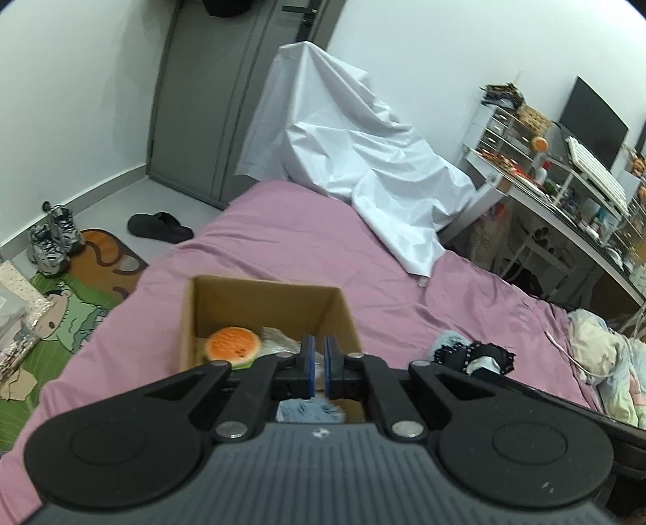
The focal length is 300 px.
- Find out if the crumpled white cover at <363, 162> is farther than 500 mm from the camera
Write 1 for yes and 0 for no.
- 1
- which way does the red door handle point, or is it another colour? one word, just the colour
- Black
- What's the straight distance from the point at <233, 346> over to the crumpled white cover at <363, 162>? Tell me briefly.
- Straight line: 641 mm.
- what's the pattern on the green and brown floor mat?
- It has cartoon animal figures printed on it.
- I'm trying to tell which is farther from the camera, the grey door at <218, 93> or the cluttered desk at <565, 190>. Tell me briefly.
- The farther one is the grey door.
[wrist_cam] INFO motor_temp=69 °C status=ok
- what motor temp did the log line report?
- The log line reported a motor temp of 69 °C.
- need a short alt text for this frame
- Gripper over a bed with an open box
